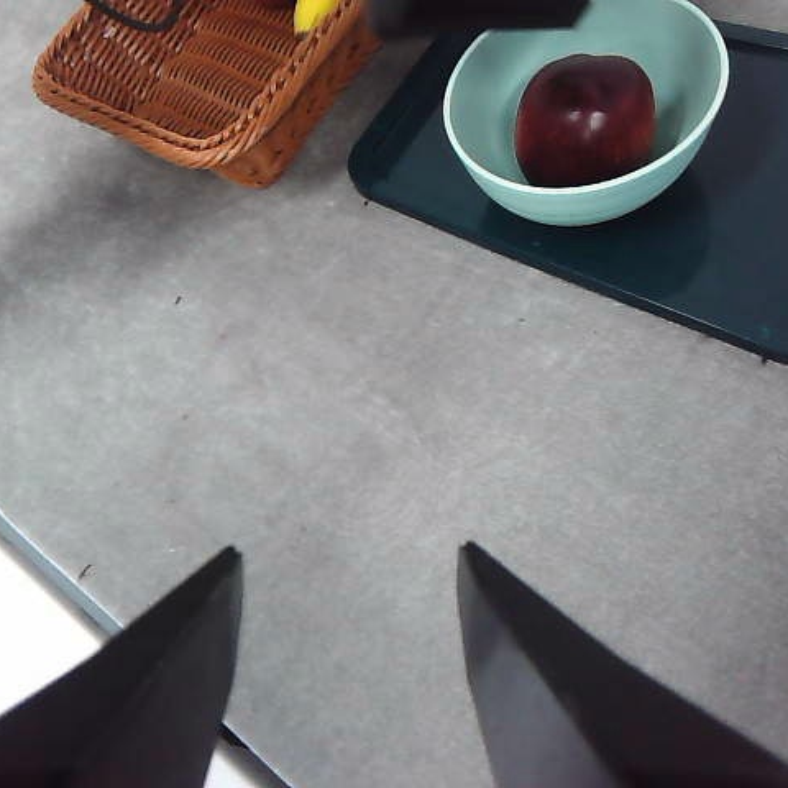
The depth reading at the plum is 32cm.
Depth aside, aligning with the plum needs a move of 10cm right and 7cm up.
